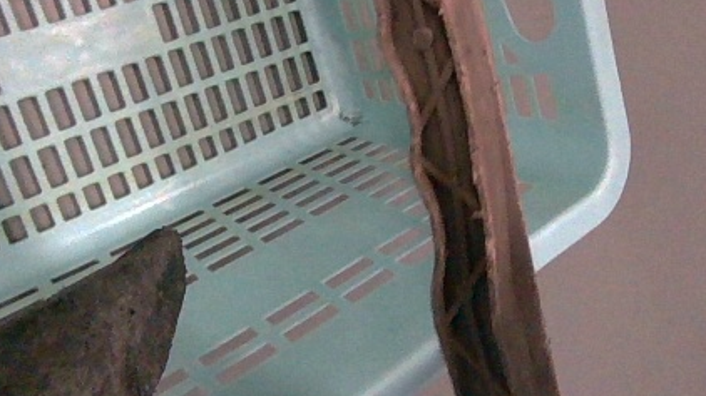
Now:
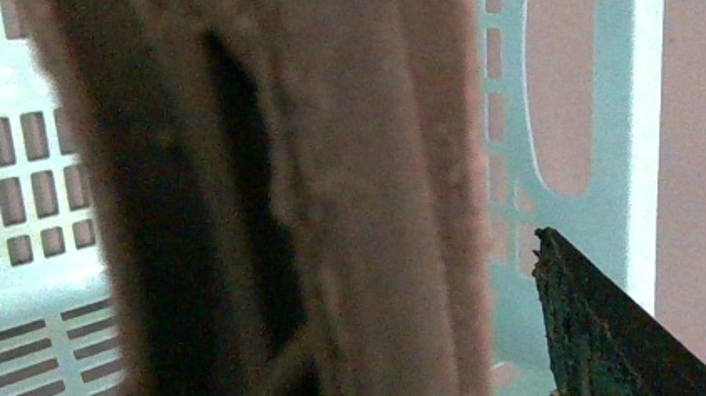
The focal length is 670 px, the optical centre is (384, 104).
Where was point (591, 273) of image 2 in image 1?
on the gripper
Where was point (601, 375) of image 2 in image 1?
on the gripper
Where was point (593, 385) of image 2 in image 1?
on the gripper
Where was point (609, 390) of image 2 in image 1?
on the gripper
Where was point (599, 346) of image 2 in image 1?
on the gripper
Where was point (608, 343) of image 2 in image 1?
on the gripper
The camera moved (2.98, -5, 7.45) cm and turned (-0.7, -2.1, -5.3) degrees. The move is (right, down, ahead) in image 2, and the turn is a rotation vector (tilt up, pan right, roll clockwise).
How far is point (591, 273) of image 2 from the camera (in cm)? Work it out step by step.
In image 1: it moves with the camera, so can't triangulate
Depth by eye ~ 8.6 cm
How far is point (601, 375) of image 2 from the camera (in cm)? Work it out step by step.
In image 1: it moves with the camera, so can't triangulate
Depth by eye ~ 7.6 cm
